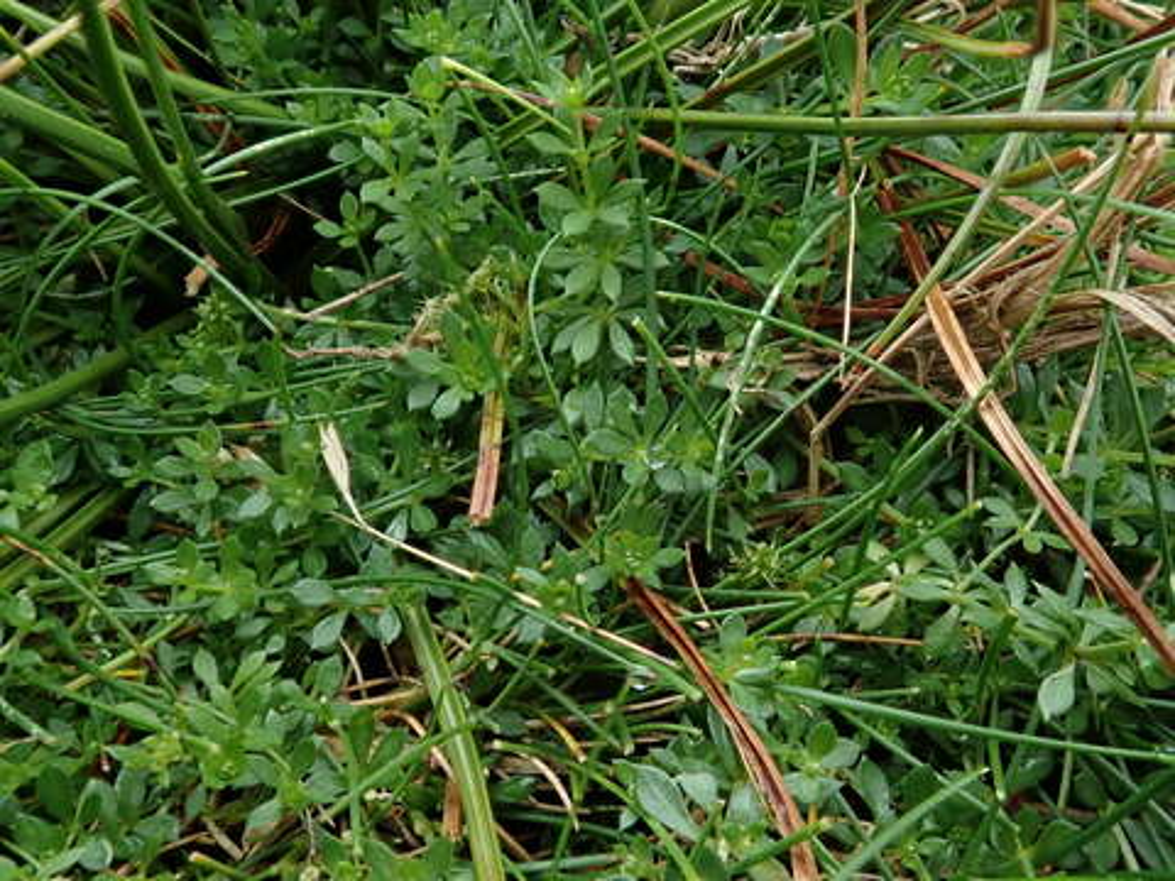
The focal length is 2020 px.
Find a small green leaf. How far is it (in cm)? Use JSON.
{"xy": [664, 801], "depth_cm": 23.3}
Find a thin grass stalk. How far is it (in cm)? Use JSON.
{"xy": [747, 365], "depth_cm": 25.6}
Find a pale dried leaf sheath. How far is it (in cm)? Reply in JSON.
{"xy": [488, 449], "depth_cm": 26.1}
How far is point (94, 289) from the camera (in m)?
0.296
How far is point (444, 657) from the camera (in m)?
0.254
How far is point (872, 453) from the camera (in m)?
0.270
